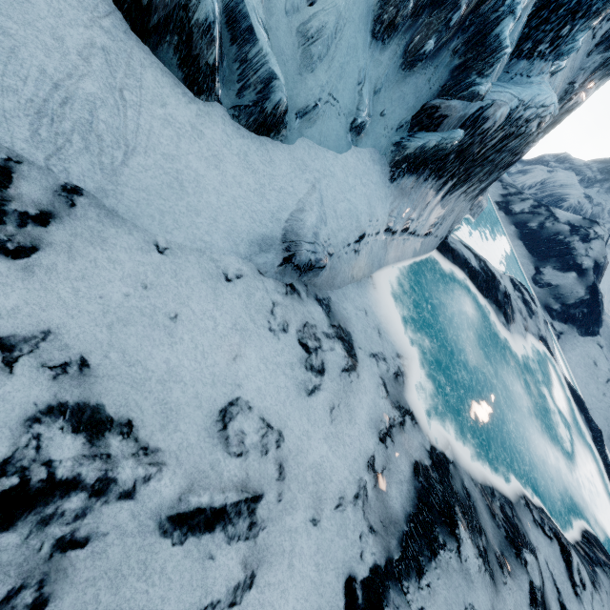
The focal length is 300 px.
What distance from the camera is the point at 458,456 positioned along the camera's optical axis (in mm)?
9438

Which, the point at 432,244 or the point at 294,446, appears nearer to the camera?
the point at 294,446

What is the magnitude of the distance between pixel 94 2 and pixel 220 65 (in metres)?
1.89

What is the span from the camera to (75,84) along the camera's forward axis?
4.41 metres

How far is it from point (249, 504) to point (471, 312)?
1513cm

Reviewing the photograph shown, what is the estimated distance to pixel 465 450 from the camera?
33.0 ft

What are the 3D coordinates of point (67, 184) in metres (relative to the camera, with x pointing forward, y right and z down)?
(4.30, -3.36, -1.70)

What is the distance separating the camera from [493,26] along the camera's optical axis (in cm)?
798

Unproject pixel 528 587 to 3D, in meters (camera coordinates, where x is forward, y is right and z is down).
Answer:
(8.03, 5.89, 7.44)

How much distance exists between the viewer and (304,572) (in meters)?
4.68

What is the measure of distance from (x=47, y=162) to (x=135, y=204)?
44.8 inches

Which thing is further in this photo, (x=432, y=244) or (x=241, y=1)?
(x=432, y=244)

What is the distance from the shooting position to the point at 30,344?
3459 mm

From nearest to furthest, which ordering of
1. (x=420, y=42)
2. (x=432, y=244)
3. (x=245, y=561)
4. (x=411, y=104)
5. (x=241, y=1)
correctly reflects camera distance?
(x=245, y=561)
(x=241, y=1)
(x=420, y=42)
(x=411, y=104)
(x=432, y=244)

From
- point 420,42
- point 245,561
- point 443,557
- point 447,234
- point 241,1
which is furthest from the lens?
point 447,234

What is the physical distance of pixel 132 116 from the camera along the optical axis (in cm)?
489

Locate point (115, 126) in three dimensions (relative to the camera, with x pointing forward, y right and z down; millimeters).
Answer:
(4750, -2946, -2783)

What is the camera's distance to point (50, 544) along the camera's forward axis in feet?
9.80

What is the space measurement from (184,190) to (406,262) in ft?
31.2

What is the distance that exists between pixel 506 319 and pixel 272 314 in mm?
17553

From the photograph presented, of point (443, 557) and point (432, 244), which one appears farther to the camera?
point (432, 244)

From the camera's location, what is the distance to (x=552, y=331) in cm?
2681

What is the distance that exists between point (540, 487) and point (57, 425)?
17.6 m
